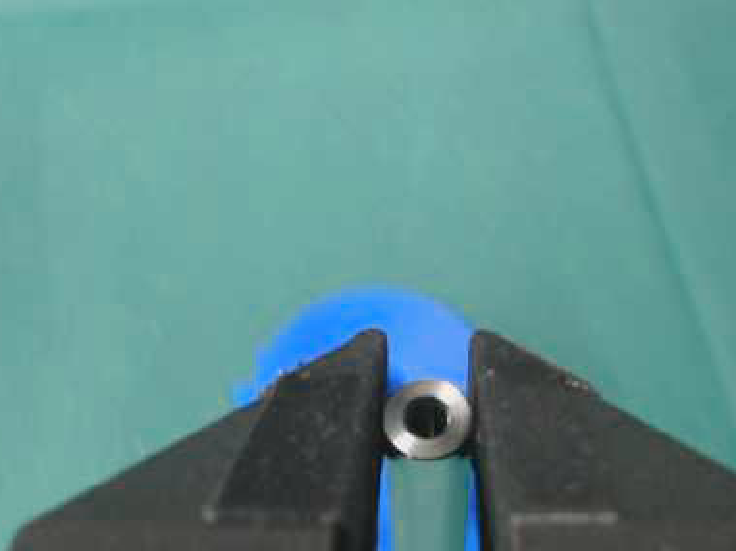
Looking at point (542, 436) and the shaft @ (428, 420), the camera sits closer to point (542, 436).
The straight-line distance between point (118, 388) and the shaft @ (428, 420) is 16.8 cm.
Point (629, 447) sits 11.0 cm from the camera.
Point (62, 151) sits 34.3 cm from the camera.
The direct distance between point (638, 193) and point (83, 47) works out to 16.2 cm.
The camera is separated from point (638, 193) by 32.5 cm.
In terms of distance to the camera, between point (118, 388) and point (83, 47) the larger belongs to point (83, 47).
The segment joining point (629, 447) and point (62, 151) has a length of 26.0 cm.
